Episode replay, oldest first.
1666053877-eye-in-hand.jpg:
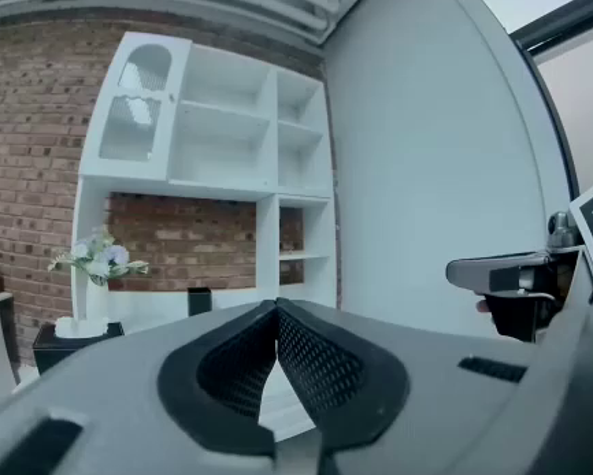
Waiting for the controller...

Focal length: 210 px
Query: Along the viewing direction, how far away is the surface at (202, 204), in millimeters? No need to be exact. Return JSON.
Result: {"value_mm": 908}
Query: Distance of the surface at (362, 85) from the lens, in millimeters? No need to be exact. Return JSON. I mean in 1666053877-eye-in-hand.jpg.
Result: {"value_mm": 1082}
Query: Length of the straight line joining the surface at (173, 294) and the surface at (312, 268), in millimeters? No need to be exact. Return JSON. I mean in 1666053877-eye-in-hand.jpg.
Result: {"value_mm": 650}
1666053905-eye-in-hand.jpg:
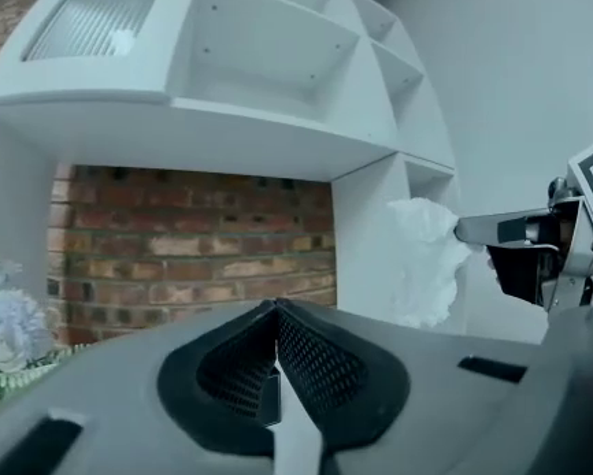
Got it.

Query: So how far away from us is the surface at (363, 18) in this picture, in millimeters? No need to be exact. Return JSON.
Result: {"value_mm": 490}
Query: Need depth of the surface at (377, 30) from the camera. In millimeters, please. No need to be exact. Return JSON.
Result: {"value_mm": 542}
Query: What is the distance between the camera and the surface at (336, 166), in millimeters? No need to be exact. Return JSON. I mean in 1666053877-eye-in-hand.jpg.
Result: {"value_mm": 1356}
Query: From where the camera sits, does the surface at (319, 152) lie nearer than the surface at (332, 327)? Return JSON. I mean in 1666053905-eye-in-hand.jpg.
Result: {"value": false}
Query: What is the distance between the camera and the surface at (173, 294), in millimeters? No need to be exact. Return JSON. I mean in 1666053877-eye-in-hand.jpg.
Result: {"value_mm": 787}
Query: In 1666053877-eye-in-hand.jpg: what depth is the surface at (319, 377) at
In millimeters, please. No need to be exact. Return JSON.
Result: {"value_mm": 82}
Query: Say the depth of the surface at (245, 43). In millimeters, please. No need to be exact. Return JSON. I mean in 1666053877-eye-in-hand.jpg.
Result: {"value_mm": 988}
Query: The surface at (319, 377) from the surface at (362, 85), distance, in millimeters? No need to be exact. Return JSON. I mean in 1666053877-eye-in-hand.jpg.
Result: {"value_mm": 1480}
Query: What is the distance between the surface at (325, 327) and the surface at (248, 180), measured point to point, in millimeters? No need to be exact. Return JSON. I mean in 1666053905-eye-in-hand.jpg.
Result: {"value_mm": 499}
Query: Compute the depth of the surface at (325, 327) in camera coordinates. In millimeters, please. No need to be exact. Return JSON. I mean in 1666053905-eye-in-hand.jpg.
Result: {"value_mm": 85}
